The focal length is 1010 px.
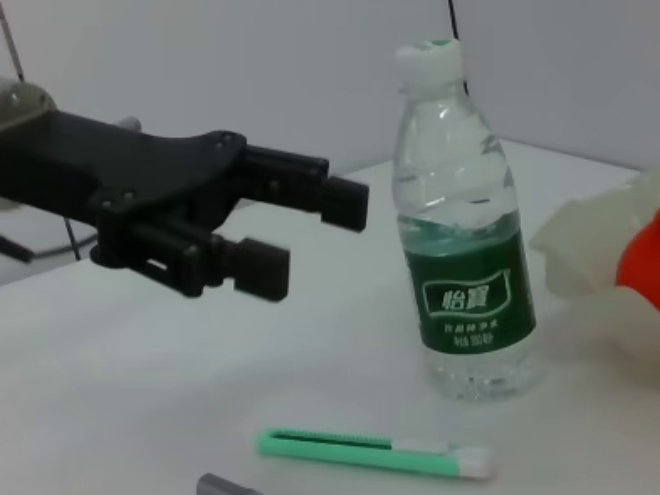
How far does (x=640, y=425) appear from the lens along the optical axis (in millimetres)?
468

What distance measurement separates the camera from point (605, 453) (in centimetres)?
45.2

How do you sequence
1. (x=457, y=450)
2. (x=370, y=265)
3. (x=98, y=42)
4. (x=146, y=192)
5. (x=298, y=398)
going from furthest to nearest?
(x=98, y=42) → (x=370, y=265) → (x=298, y=398) → (x=457, y=450) → (x=146, y=192)

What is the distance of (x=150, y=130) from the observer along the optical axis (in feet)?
2.992

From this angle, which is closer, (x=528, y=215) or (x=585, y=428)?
(x=585, y=428)

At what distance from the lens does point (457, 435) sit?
0.492 m

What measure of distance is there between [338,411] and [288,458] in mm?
46

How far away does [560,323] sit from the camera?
0.581 meters

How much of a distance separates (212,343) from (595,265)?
0.819 feet

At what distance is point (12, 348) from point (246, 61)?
1.152 feet

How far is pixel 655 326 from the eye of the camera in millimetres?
458

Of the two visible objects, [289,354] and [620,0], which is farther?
[620,0]

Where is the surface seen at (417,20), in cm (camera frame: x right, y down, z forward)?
(8.6, -22.3, 99.2)

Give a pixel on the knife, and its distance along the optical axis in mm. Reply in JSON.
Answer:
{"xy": [366, 448], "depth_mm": 480}

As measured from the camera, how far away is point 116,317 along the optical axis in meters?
0.744

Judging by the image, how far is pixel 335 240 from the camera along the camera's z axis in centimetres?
80.1

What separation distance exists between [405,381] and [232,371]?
0.380ft

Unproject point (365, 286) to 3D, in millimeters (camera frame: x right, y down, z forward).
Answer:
(24, 27, 699)
